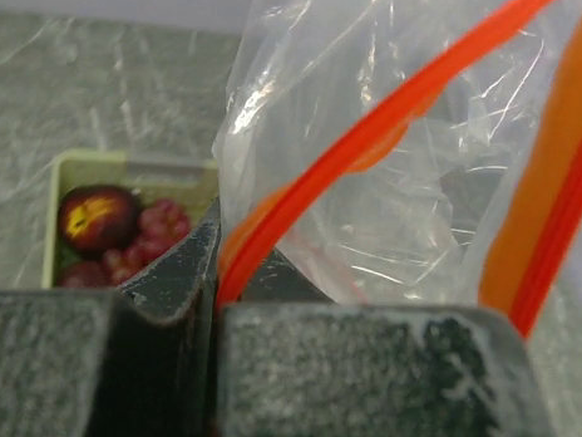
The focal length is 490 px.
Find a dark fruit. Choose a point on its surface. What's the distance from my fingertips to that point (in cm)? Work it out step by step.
Where the fingertips would meet: at (260, 212), depth ~ 14.9 cm
Dark fruit: at (97, 219), depth ~ 43.1 cm
Forward = object depth - fingertip depth = 43.1 - 14.9 = 28.2 cm
Right of the fingertips ~ -14.1 cm
Down from the fingertips ~ 4.2 cm
Distance = sqrt(forward**2 + right**2 + down**2) = sqrt(28.2**2 + (-14.1)**2 + 4.2**2) = 31.8 cm
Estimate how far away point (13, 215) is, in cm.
48.1
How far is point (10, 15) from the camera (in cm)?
63.7
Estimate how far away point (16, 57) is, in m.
0.60
